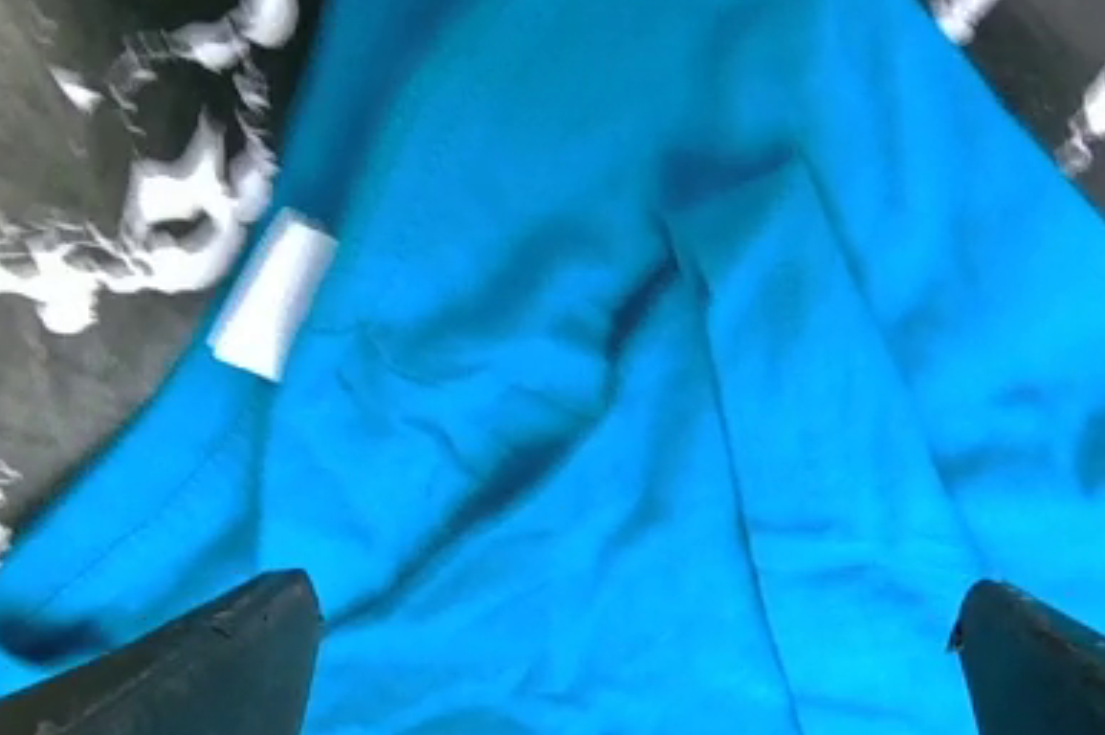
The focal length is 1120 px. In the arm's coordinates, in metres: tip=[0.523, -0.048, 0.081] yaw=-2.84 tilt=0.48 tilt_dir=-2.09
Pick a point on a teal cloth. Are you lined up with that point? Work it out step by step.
Teal cloth: at (718, 343)
Where the gripper would land: (539, 413)
Gap right in the picture ≈ 0.030 m
Gap up in the picture ≈ 0.013 m
Picture right, in the arm's axes = (cos(yaw), sin(yaw)) = (cos(-2.84), sin(-2.84)) = (-0.955, -0.297)
Picture up, in the arm's axes = (-sin(yaw), cos(yaw)) = (0.297, -0.955)
Move = gap right × picture right + gap up × picture up = 0.030 × (-0.955, -0.297) + 0.013 × (0.297, -0.955) = (-0.025, -0.021) m
Goal = tip + move = (0.523, -0.048) + (-0.025, -0.021) = (0.498, -0.069) m
Length of the move = √((-0.025)² + (-0.021)²) = 0.033 m
Lined up (within 0.02 m)? 0.033 ≥ 0.02, so no
